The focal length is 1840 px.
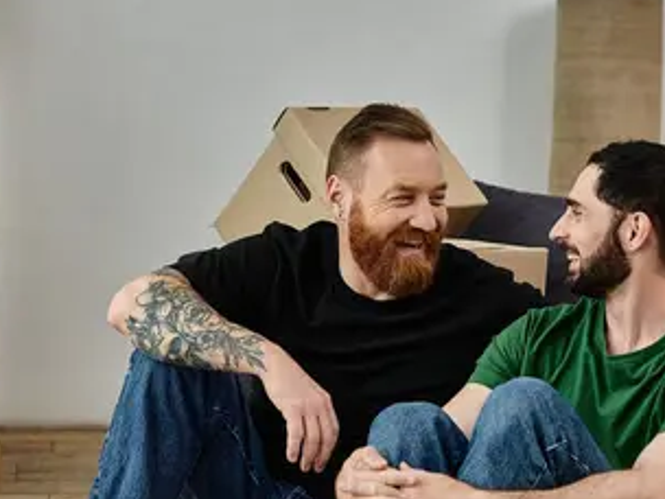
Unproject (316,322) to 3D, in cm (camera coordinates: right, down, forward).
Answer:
(-3, 12, 304)

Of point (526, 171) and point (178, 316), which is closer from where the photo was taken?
point (178, 316)

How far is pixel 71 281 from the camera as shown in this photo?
528 centimetres

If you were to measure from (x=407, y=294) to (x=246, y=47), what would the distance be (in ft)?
7.97

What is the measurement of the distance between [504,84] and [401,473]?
312 centimetres

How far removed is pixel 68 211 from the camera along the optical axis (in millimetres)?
5269

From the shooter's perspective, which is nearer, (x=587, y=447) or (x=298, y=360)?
(x=587, y=447)

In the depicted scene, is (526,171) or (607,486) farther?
(526,171)

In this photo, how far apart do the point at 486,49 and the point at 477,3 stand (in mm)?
137

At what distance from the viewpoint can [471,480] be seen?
2526 millimetres

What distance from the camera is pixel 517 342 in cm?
287

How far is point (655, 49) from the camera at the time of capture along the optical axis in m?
5.36

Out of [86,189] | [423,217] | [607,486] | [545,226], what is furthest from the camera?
[86,189]

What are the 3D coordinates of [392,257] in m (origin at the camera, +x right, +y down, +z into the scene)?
(0.10, 0.01, 2.98)

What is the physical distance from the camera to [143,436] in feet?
9.46

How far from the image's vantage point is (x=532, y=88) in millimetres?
5504

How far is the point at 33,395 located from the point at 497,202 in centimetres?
182

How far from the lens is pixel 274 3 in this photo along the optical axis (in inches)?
210

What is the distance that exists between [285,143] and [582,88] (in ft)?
5.58

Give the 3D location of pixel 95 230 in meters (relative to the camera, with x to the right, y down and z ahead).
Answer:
(-0.68, -0.05, 5.28)

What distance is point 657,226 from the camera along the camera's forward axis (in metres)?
2.81

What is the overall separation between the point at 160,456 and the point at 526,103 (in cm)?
284

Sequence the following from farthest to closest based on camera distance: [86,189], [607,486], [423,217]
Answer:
[86,189], [423,217], [607,486]
